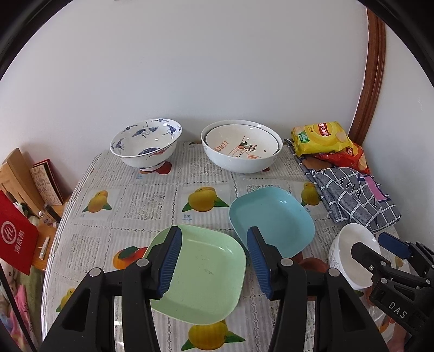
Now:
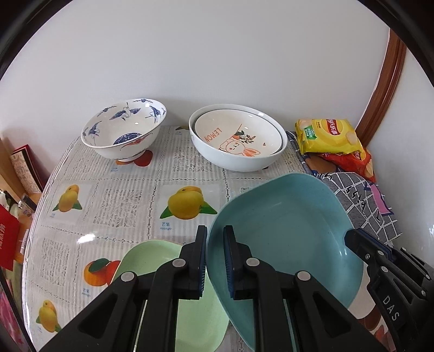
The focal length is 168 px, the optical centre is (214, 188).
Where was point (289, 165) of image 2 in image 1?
[287, 167]
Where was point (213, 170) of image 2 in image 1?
[223, 174]
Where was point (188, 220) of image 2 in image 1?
[205, 212]
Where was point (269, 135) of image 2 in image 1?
[267, 142]
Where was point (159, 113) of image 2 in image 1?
[175, 130]
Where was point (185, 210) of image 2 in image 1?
[202, 205]
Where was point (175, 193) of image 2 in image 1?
[193, 192]
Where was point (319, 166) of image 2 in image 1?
[315, 165]
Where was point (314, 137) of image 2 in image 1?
[307, 140]
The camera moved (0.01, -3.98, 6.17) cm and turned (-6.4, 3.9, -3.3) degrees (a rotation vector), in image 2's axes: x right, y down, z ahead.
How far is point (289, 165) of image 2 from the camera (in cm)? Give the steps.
Same point in image 1: (287, 167)
Lens distortion: too large to triangulate
Depth ≈ 35.1 cm
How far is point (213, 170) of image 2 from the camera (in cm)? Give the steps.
Same point in image 1: (223, 174)
Lens distortion: small
Corrected for the turn = (223, 174) rotated by (6.4, -3.9, 3.3) degrees = (213, 155)
Shift in y = 155 − 170 = -15 px
Pixels from centre = 155 − 188 = -33 px
Depth = (focal length × move down − pixels from centre × move ahead) / shift = (168 × (-3.98) − (-33) × 6.17) / (-15) = (-668.64 − (-203.61)) / (-15) = -465.03 / (-15) = 31.0 cm
